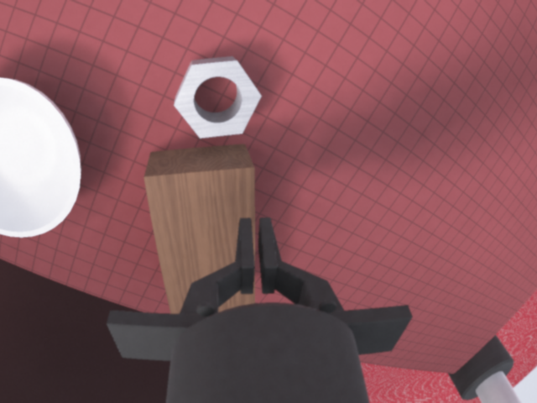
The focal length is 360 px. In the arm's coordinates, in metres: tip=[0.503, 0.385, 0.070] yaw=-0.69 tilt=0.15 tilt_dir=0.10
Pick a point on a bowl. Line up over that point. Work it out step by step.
Bowl: pixel (7, 157)
Where the gripper would land: (250, 216)
Offset right in the image ≈ -0.122 m
Offset up in the image ≈ 0.028 m
Image right, in the arm's axes = (cos(yaw), sin(yaw)) = (cos(-0.69), sin(-0.69)) = (0.771, -0.637)
Image up, in the arm's axes = (-sin(yaw), cos(yaw)) = (0.637, 0.771)
Move = offset right × image right + offset up × image up = -0.122 × (0.771, -0.637) + 0.028 × (0.637, 0.771) = (-0.076, 0.099) m
Goal = tip + move = (0.503, 0.385) + (-0.076, 0.099) = (0.427, 0.484) m
Length of the move = √((-0.076)² + 0.099²) = 0.125 m
Lined up before the move (within 0.02 m)? 0.125 ≥ 0.02, so no
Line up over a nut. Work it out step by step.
Nut: pixel (223, 118)
Where the gripper would land: (250, 216)
Offset right in the image ≈ -0.010 m
Offset up in the image ≈ 0.042 m
Image right, in the arm's axes = (cos(yaw), sin(yaw)) = (cos(-0.69), sin(-0.69)) = (0.771, -0.637)
Image up, in the arm's axes = (-sin(yaw), cos(yaw)) = (0.637, 0.771)
Move = offset right × image right + offset up × image up = -0.010 × (0.771, -0.637) + 0.042 × (0.637, 0.771) = (0.019, 0.039) m
Goal = tip + move = (0.503, 0.385) + (0.019, 0.039) = (0.522, 0.424) m
Length of the move = √(0.019² + 0.039²) = 0.043 m
Lined up before the move (within 0.02 m)? 0.043 ≥ 0.02, so no
